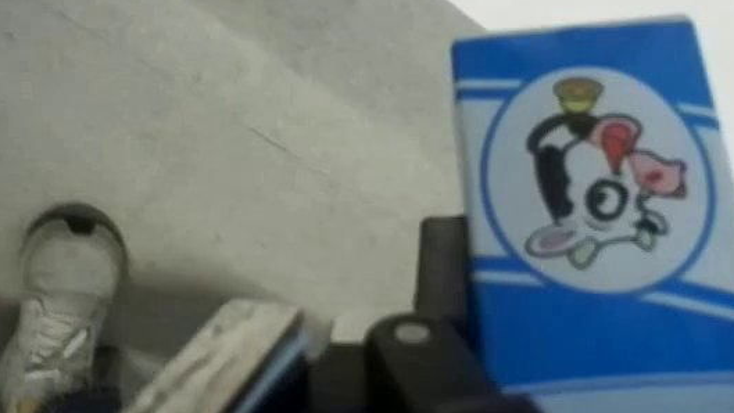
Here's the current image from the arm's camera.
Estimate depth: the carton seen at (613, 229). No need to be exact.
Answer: 138 millimeters
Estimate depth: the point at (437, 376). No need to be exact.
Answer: 114 millimeters
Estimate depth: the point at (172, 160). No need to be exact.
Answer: 1042 millimeters
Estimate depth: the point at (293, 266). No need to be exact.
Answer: 1150 millimeters
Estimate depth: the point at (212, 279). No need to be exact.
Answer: 1168 millimeters
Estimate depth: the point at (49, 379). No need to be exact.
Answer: 1111 millimeters
